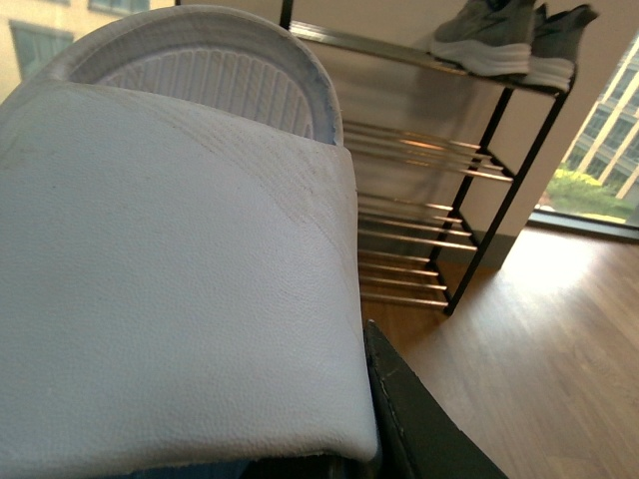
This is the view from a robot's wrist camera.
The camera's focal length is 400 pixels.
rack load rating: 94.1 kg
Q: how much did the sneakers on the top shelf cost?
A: Can't tell the price of the sneakers from a photo.
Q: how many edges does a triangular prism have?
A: 9 edges
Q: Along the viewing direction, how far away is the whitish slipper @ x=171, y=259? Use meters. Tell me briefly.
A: I'd estimate 0.063 m.
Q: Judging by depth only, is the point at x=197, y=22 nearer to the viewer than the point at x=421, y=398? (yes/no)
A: No.
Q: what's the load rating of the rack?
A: The rack is rated for 94.1 kg.
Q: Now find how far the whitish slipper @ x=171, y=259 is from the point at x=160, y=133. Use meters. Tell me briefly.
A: The distance is about 0.026 m.
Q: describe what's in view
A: A pale slipper-like item fills the left foreground, with a metal rack holding grey sneakers behind it, a wood-look floor and windows to the outside.
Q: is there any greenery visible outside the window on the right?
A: Yes, there's some greenery outside that window.
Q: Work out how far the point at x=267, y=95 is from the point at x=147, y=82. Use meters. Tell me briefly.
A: ~0.031 m
